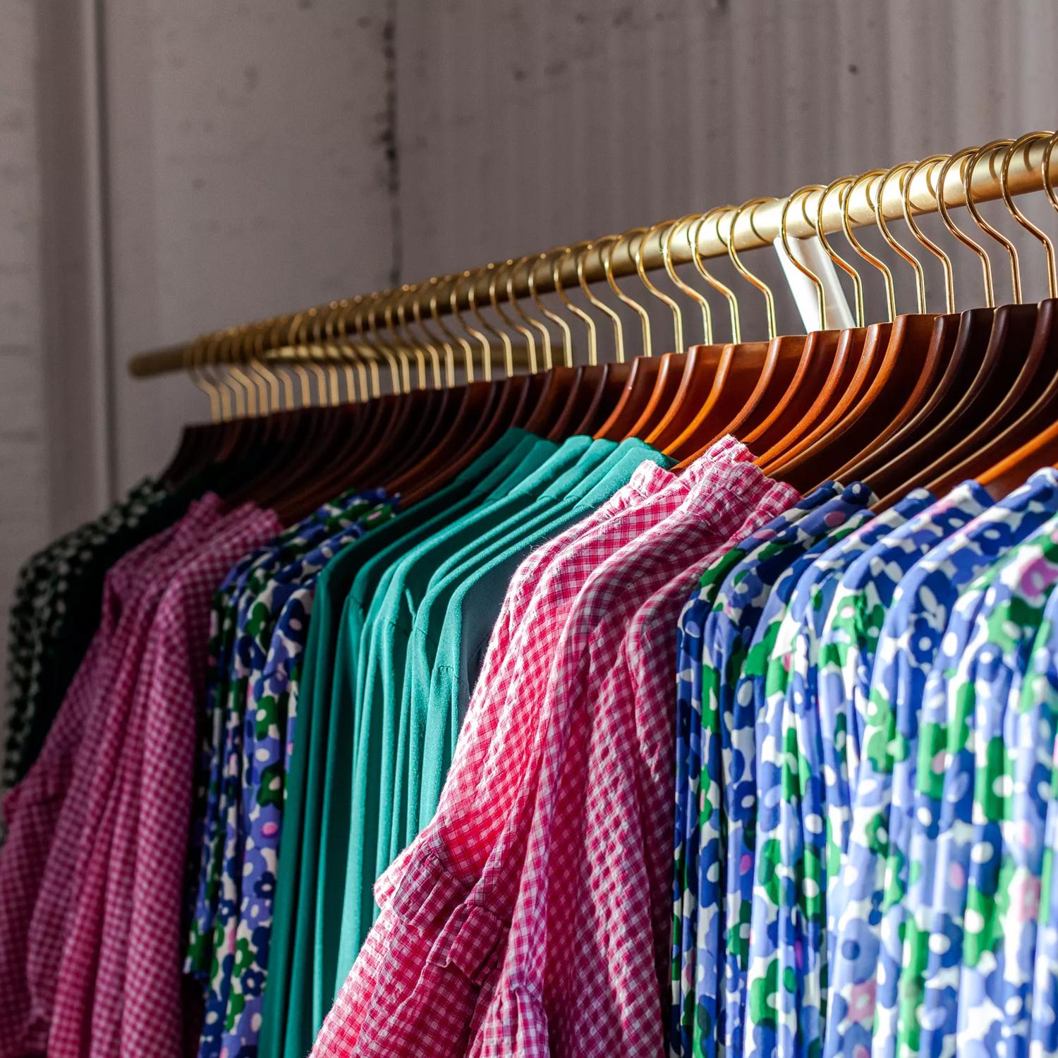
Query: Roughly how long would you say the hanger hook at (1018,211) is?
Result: roughly 8.1 cm
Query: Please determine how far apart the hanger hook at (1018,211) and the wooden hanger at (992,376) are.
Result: roughly 10.0 cm
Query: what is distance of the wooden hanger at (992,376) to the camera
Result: roughly 105.2 cm
